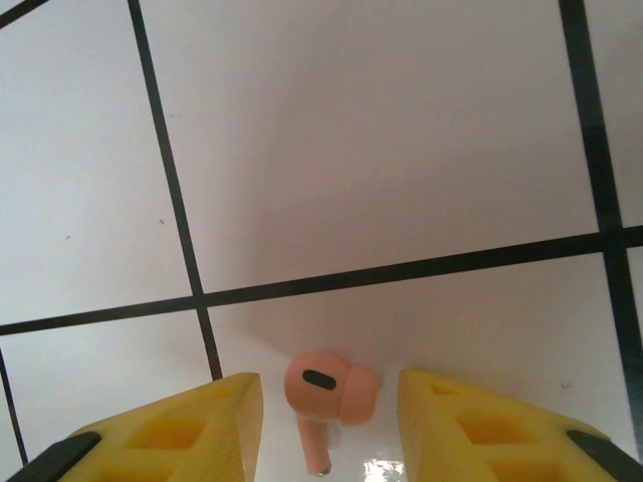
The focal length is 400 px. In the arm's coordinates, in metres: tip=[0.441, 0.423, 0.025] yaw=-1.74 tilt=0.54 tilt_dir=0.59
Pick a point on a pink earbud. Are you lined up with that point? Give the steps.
Pink earbud: at (327, 389)
Spot straight below the gripper: (330, 391)
Offset right in the picture ≈ 0.001 m
Offset up in the picture ≈ 0.002 m
Picture right, in the arm's axes = (cos(yaw), sin(yaw)) = (cos(-1.74), sin(-1.74)) = (-0.168, -0.986)
Picture up, in the arm's axes = (-sin(yaw), cos(yaw)) = (0.986, -0.168)
Move = offset right * picture right + offset up * picture up = 0.001 * (-0.168, -0.986) + 0.002 * (0.986, -0.168) = (0.002, -0.001) m
Target = tip + move = (0.441, 0.423) + (0.002, -0.001) = (0.443, 0.422) m
Distance to move = sqrt(0.002^2 + (-0.001)^2) = 0.002 m
Lined up (within 0.02 m)? 0.002 < 0.02, so yes
